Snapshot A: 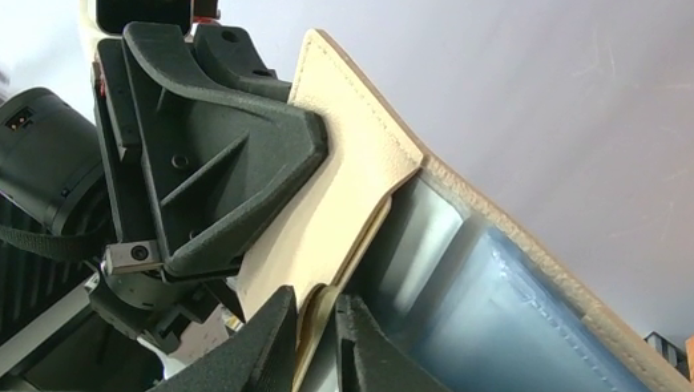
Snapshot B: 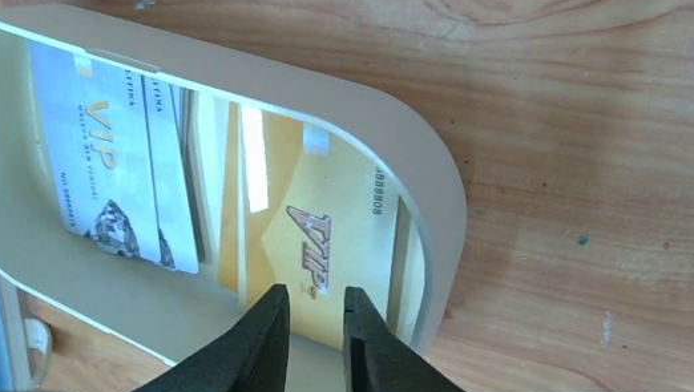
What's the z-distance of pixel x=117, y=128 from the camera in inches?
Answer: 8.1 inches
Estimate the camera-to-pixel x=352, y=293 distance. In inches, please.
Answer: 5.4 inches
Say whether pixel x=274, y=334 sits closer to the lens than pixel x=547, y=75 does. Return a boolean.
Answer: True
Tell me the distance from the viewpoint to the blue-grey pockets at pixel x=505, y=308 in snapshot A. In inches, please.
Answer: 4.6 inches
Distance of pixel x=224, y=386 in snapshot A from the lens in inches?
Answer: 3.2 inches
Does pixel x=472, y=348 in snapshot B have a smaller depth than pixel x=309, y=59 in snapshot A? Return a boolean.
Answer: False
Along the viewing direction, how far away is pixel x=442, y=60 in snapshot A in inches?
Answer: 23.1 inches
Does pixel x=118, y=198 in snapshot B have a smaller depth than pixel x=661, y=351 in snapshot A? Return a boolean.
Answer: True
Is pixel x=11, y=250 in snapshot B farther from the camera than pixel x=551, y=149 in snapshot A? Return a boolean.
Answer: False
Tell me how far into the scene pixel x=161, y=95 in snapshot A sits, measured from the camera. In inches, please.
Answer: 8.2 inches
